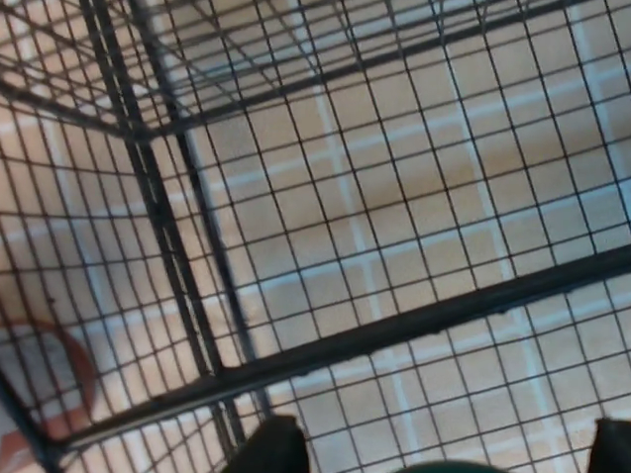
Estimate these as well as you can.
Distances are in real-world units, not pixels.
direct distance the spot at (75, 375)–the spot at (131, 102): 9.4 cm
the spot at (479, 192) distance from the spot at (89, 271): 14.2 cm
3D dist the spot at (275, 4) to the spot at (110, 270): 11.1 cm
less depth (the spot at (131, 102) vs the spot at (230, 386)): the spot at (230, 386)
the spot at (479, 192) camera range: 31.4 cm
